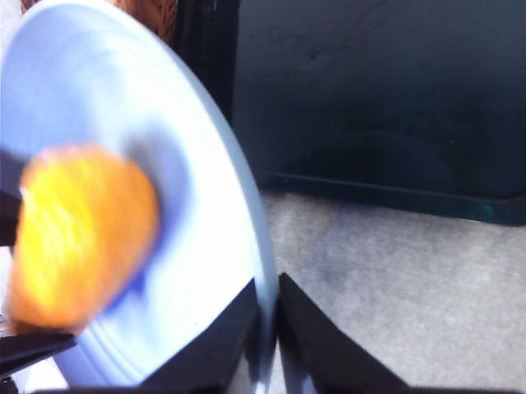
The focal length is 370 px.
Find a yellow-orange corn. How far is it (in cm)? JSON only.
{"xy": [77, 229], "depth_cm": 14.4}
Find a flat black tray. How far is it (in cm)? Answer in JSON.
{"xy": [369, 106], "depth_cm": 20.7}
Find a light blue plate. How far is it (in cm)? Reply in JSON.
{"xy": [197, 164], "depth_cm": 13.5}
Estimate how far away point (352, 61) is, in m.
0.215
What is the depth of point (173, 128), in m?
0.138
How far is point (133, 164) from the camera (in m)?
0.158
